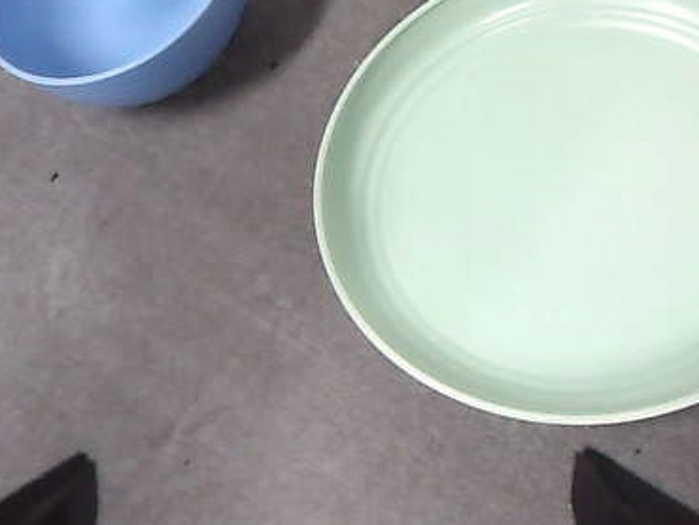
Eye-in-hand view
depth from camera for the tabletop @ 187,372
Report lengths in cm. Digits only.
36.1
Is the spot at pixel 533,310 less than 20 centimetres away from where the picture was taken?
no
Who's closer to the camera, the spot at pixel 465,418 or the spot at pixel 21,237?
spot at pixel 465,418
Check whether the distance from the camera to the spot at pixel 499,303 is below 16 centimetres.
no
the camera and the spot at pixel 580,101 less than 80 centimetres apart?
yes
